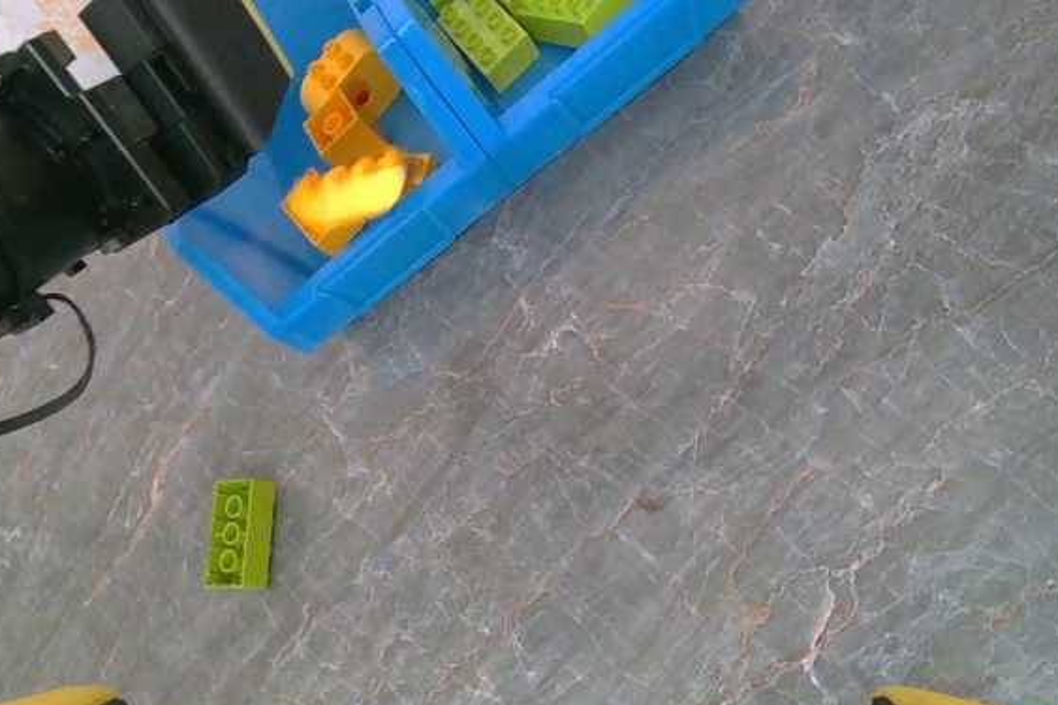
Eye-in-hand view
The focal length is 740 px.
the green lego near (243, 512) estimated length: 0.063m
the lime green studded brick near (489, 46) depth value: 0.411m
